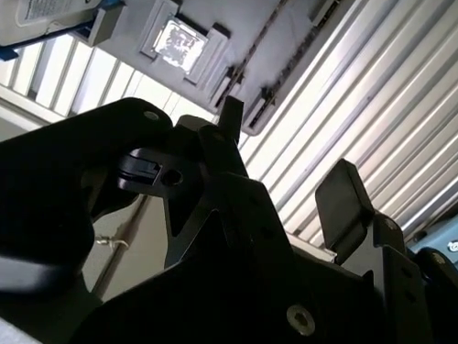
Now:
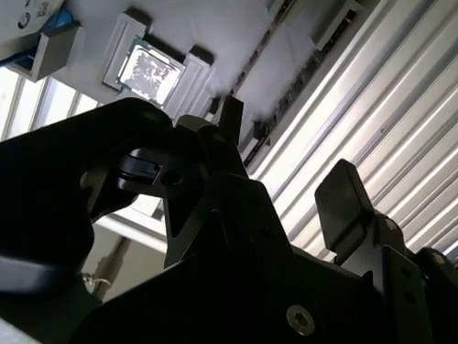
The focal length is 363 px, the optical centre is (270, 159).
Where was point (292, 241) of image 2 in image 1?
[292, 196]
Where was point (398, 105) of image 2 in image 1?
[380, 75]
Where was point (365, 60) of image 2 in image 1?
[353, 36]
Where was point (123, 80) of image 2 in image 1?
[157, 49]
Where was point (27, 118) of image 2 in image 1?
[74, 83]
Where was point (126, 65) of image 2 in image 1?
[161, 37]
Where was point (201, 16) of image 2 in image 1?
out of view
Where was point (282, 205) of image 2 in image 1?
[286, 159]
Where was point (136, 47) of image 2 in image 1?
[170, 22]
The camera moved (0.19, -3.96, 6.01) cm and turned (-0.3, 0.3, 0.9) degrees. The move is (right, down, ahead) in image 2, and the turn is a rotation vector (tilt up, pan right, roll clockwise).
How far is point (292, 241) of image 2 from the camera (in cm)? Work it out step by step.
Match in image 1: (292, 196)
Lens distortion: small
Without the rotation = (292, 196) rotated by (0.3, -0.3, -0.9) degrees = (291, 194)
Disparity in y = 194 - 241 = -47 px
Pixels from centre = 194 - 159 = 35 px
Depth = (focal length * move down - pixels from centre * move ahead) / disparity = (363 * (-3.96) - 35 * 6.01) / (-47) = (-1437.48 - 210.35) / (-47) = -1647.83 / (-47) = 35.1 cm
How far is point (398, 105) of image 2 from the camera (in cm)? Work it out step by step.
Match in image 1: (380, 75)
Lens distortion: small
Without the rotation = (380, 75) rotated by (0.3, -0.3, -0.9) degrees = (377, 71)
Disparity in y = 71 - 105 = -34 px
Pixels from centre = 71 - 159 = -88 px
Depth = (focal length * move down - pixels from centre * move ahead) / disparity = (363 * (-3.96) - (-88) * 6.01) / (-34) = (-1437.48 - (-528.88)) / (-34) = -908.6 / (-34) = 26.7 cm
